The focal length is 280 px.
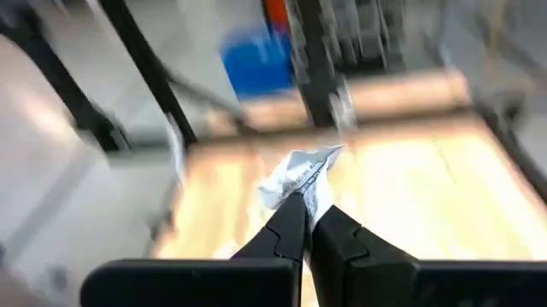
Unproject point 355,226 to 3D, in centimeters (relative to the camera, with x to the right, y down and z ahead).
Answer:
(2.1, 1.9, 7.3)

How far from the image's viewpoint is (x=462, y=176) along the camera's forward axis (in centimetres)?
54.7

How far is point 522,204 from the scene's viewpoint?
48.1 centimetres

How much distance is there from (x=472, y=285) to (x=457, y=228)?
1.770 feet

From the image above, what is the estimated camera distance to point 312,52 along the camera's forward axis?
57.3 centimetres

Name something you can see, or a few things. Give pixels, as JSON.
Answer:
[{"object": "crumpled white packet", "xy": [301, 177]}]

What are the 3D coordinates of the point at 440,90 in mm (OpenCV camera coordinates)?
(448, -174, 742)

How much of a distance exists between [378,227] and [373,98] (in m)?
0.404

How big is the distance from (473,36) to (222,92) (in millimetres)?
2383

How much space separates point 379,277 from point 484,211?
0.572m

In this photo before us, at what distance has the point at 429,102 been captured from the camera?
2.314 ft

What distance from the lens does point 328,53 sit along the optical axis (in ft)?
1.901

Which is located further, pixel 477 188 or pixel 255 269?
pixel 477 188

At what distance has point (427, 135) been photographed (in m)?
0.645

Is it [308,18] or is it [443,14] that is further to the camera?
[443,14]

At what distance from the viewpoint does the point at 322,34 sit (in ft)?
1.809

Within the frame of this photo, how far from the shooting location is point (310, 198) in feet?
0.313

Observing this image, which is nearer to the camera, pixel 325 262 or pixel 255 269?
pixel 255 269
